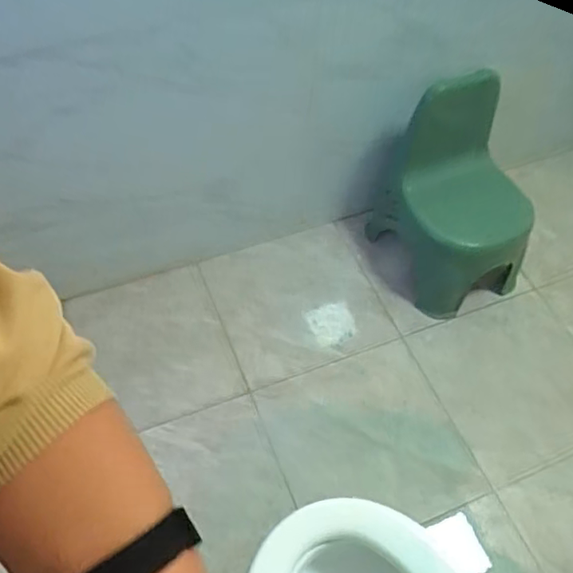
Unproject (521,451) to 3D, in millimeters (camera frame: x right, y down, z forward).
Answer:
(505, 354, 1259)

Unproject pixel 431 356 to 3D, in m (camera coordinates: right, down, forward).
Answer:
(0.341, 0.165, 1.380)

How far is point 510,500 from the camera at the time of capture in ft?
3.972

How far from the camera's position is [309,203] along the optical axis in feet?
4.919

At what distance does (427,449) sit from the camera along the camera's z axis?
1235 mm

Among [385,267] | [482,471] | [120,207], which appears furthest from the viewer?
[385,267]

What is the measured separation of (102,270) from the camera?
1.484 metres

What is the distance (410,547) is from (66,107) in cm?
90.2

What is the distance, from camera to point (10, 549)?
287 millimetres

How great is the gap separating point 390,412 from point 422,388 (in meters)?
0.096

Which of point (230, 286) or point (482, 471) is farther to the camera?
point (230, 286)

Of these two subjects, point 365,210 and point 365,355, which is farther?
point 365,210

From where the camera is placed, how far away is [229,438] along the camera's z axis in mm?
1264

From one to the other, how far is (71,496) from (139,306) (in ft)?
3.698

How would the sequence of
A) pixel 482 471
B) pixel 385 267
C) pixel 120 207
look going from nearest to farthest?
pixel 482 471 < pixel 120 207 < pixel 385 267

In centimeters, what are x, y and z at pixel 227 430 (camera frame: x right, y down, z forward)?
(-13.0, 31.4, 127.7)

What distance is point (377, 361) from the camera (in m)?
1.357

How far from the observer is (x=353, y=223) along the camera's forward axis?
160.3 centimetres

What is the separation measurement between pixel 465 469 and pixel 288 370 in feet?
1.422

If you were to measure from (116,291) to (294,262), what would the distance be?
1.441 ft

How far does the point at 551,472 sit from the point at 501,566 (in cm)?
23.7

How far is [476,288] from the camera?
147.6cm
